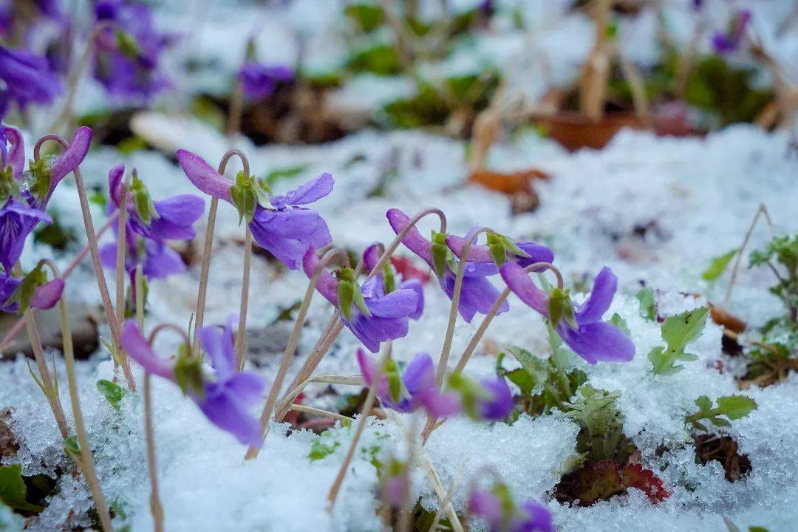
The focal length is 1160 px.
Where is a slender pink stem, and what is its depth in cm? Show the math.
Pixel: (292, 345)
Edge pixels: (247, 459), (333, 248)
Size in the image = sqrt((333 - 247)^2 + (459 - 248)^2) = 228 px
True size ≈ 3.1 cm
Depth = focal length * true size / size in the image = 1160 * 3.1 / 228 = 15.8 cm
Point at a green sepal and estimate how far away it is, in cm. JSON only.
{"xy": [142, 200], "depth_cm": 16.8}
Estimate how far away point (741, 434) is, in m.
0.177
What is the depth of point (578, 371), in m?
0.177
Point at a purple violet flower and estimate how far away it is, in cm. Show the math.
Pixel: (276, 217)
Edge pixels: (177, 159), (330, 241)
Size in the image = sqrt((330 - 177)^2 + (241 - 159)^2) = 174 px
True size ≈ 2.4 cm
Depth = focal length * true size / size in the image = 1160 * 2.4 / 174 = 16.0 cm
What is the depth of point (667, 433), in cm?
17.1
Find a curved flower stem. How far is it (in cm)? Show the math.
Pixel: (96, 257)
Edge pixels: (55, 134), (134, 391)
Size in the image = sqrt((134 - 55)^2 + (391 - 134)^2) = 269 px
True size ≈ 3.9 cm
Depth = focal length * true size / size in the image = 1160 * 3.9 / 269 = 16.8 cm
